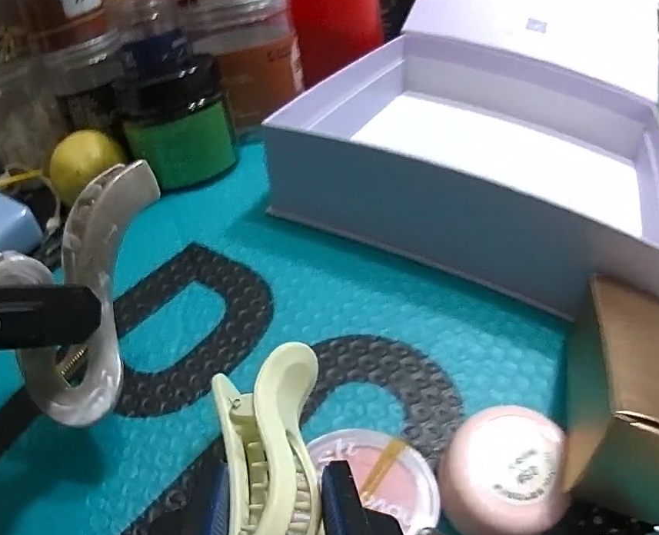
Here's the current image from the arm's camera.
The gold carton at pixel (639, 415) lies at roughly 0.106 m from the camera.
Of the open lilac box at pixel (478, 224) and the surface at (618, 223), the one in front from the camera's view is the open lilac box at pixel (478, 224).
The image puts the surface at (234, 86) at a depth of 0.314 m.
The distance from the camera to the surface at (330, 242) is 0.255 m.
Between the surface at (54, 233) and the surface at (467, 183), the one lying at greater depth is the surface at (54, 233).
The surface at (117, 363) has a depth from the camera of 0.144 m.
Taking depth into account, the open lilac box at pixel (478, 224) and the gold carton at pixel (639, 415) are 0.121 m apart.
